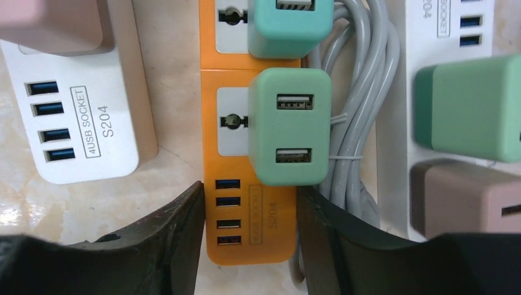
- To blur out the pink plug at (58, 27) for privacy, which half of the image can stay sharp, left or right?
= right
- Where would the pink plug at (58, 27) land, bottom or top, once the image is given a quarter-turn counterclockwise?
= bottom
- To get the white socket strip at (102, 94) out of the picture by the shortest sideways route, do I slide it right or left?
= left
